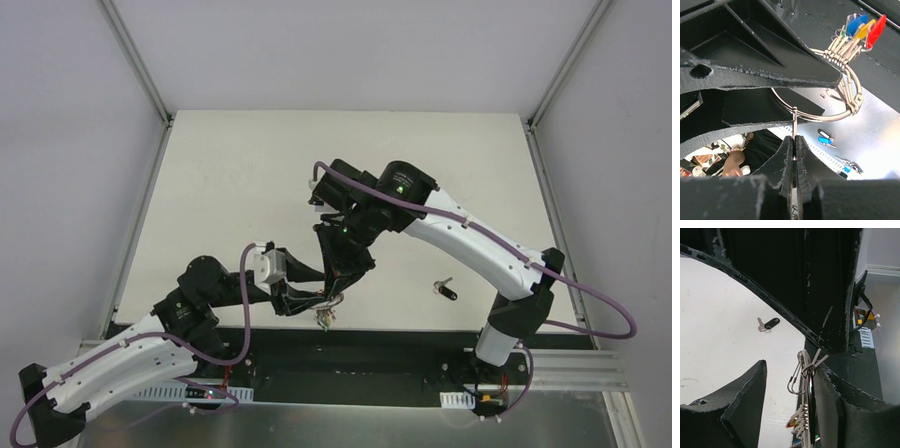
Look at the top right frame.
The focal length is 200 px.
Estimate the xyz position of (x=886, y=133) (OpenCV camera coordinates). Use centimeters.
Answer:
(23.7, 5.8, 47.2)

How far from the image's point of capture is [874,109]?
442 mm

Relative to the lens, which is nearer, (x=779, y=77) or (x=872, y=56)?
(x=779, y=77)

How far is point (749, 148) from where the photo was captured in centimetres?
102.9

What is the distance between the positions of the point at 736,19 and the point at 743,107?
64 mm

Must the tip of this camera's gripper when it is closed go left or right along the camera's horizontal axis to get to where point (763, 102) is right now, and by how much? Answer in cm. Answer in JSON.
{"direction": "left", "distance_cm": 2.5}

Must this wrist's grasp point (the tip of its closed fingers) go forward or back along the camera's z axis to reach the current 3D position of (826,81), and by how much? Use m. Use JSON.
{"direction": "back", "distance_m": 0.022}

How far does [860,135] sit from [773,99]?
1.391 feet

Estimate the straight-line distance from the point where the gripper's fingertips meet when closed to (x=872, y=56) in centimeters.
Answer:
28.4

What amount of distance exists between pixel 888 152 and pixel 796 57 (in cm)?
48.9

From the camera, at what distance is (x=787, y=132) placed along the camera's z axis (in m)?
0.713

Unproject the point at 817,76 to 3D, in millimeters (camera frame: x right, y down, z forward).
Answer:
(18, -22, 127)

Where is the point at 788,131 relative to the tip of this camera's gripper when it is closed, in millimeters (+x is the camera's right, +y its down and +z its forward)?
(-9, 58, 552)

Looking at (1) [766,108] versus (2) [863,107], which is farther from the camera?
(2) [863,107]

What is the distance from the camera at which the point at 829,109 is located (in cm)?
52.2

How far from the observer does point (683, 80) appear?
9.5 cm

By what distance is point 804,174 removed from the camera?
0.071 metres

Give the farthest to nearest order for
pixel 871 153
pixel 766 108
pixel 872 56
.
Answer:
pixel 871 153
pixel 872 56
pixel 766 108

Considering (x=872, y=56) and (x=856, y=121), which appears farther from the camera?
(x=856, y=121)

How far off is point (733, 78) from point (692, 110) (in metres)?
0.060

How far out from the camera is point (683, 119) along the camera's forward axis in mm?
143

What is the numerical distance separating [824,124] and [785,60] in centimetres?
47.2

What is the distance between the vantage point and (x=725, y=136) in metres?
0.149

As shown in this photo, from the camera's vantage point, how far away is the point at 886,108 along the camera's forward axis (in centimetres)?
42.2

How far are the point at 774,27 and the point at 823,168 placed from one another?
0.099m

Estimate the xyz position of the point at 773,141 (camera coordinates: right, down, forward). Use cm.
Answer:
(-7.9, 15.4, 97.5)

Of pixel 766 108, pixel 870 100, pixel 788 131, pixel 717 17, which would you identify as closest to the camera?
pixel 717 17
